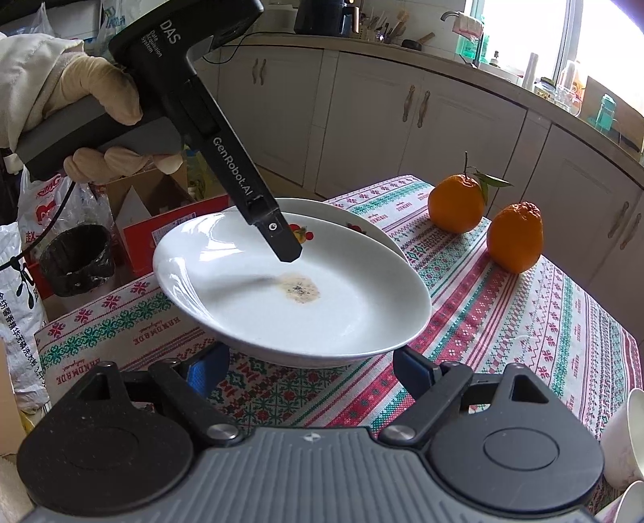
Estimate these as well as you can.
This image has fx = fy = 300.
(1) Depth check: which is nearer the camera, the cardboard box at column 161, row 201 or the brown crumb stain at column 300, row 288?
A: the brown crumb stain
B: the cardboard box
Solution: A
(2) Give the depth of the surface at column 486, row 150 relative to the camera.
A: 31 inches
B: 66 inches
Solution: A
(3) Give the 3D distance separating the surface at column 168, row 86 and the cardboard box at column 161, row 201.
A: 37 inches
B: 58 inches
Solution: A
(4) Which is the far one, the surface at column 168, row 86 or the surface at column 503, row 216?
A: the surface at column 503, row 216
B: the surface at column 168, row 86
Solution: A
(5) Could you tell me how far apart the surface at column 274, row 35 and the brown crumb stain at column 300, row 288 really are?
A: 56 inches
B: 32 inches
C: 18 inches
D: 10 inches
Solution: A
